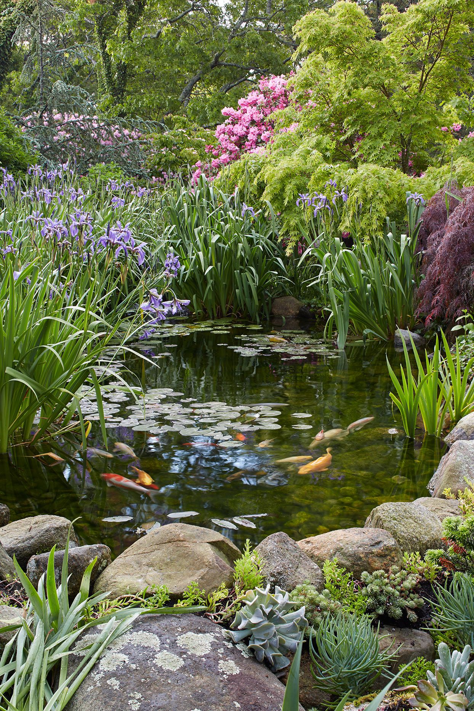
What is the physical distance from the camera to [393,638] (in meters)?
1.38

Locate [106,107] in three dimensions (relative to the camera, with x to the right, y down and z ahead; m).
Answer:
(-4.12, -7.84, 16.52)

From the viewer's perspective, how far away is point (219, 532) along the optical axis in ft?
6.72

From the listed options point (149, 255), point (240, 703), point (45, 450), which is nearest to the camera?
point (240, 703)

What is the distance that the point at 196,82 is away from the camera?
58.0 ft

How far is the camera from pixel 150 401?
11.5ft

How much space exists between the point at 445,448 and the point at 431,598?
1534 mm

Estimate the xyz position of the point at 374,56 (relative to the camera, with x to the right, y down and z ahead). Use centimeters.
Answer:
(155, -338, 590)

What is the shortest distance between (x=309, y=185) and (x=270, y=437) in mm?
3806

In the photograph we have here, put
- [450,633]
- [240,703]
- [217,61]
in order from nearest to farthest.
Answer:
[240,703]
[450,633]
[217,61]

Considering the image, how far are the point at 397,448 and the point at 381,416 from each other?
0.47 metres

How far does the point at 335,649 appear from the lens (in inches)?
49.3

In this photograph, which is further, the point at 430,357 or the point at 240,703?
the point at 430,357

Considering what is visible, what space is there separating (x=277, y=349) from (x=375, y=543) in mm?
3446

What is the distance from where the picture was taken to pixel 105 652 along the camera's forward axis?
3.98ft

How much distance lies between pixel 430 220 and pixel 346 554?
393 cm

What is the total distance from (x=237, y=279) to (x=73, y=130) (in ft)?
22.6

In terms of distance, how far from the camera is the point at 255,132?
955cm

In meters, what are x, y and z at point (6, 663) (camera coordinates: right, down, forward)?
(-0.54, 0.72, 1.22)

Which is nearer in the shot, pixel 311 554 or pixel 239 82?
pixel 311 554

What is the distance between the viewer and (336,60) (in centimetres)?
614

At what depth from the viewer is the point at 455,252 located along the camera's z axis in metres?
4.02

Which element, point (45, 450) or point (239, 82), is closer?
point (45, 450)
